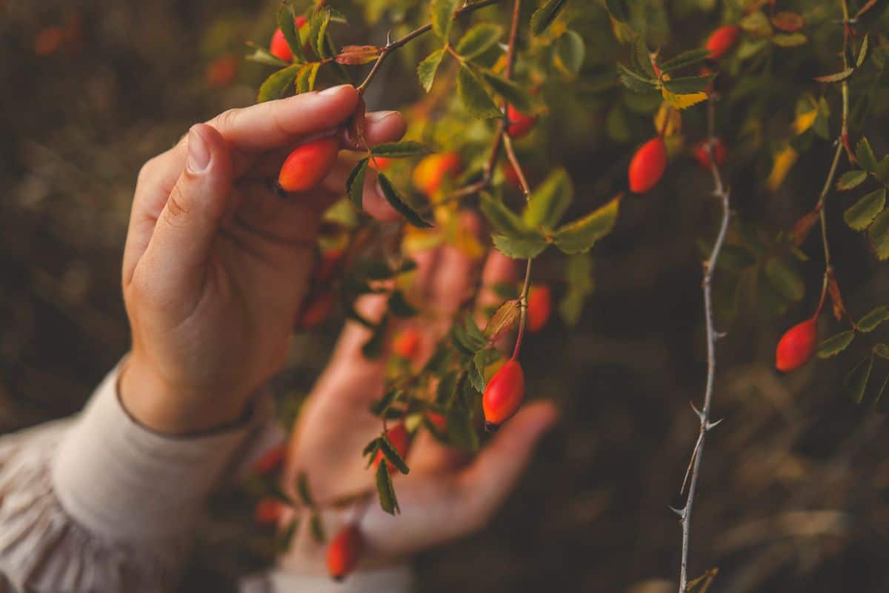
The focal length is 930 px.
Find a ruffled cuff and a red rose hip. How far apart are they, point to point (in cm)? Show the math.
Ruffled cuff: pixel (141, 471), depth ~ 45.5 cm
Red rose hip: pixel (503, 395), depth ~ 30.9 cm
Difference across the image ~ 17.7 cm
Depth difference = 45.5 - 30.9 = 14.6 cm
Distance = sqrt(difference across the image**2 + depth difference**2) = sqrt(17.7**2 + 14.6**2) = 22.9 cm
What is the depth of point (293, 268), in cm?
40.2
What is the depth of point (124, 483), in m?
0.462
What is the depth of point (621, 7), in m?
0.305
